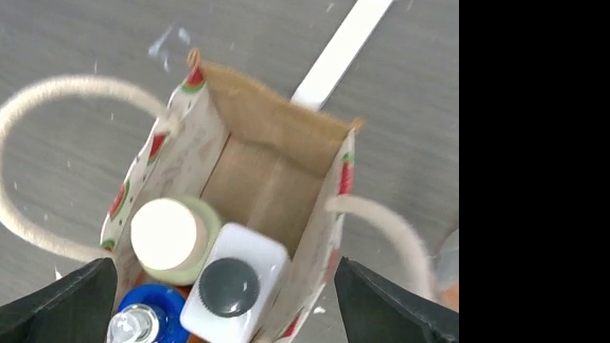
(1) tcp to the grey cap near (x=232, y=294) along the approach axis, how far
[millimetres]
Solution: roughly 40 millimetres
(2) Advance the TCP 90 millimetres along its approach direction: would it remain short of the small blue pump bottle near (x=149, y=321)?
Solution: no
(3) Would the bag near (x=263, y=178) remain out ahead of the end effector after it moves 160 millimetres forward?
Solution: yes
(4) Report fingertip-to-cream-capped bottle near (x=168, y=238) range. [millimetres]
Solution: roughly 133 millimetres
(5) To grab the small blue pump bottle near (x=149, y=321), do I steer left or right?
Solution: left
